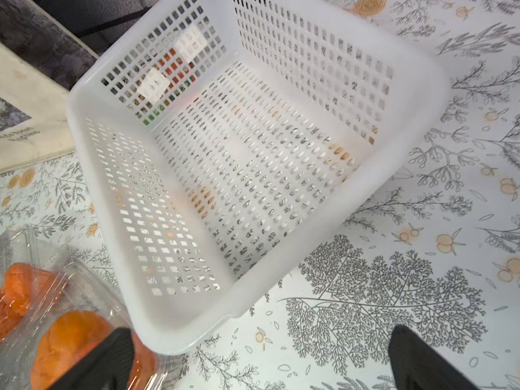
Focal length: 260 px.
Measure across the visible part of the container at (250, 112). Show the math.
Actual size ≈ 26.0 cm
Edges: (108, 249), (352, 14)
Size in the image = sqrt((352 - 108)^2 + (249 - 14)^2) = 339 px
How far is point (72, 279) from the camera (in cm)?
36.0
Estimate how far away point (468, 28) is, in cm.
29.0
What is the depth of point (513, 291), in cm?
19.6
